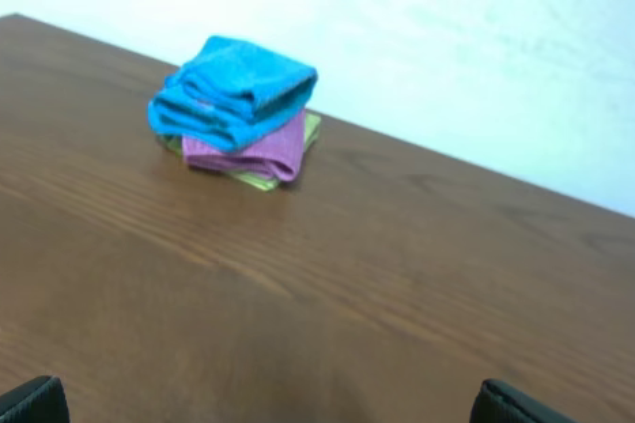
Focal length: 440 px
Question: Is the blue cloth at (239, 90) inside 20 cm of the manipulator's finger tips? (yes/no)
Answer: no

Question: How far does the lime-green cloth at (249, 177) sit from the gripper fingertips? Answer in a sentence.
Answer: The lime-green cloth at (249, 177) is located 34.1 cm from the end effector's fingertips.

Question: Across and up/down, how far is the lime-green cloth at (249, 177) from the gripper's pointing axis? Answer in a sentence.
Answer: The sideways and vertical offset from the gripper's axis to the lime-green cloth at (249, 177) is 1.6 cm left and 5.5 cm down.

